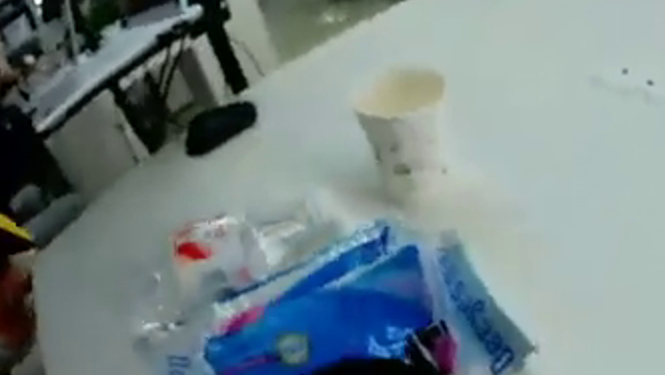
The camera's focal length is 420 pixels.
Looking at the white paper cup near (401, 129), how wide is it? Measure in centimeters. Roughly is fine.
5 cm
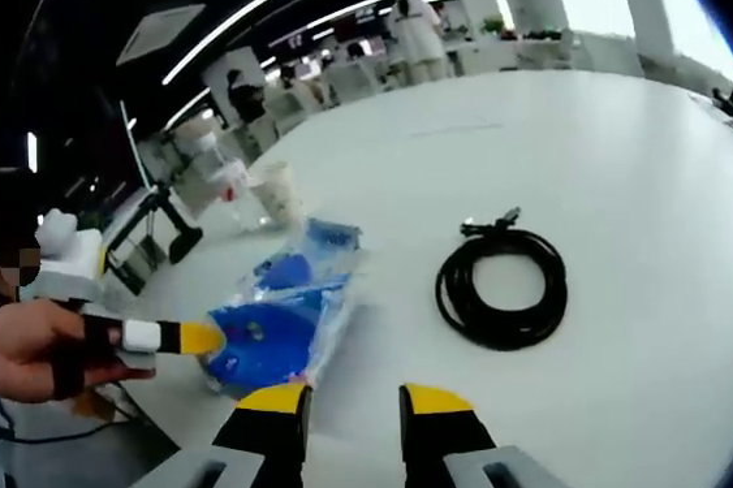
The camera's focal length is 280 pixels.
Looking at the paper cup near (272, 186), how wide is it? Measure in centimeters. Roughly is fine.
5 cm
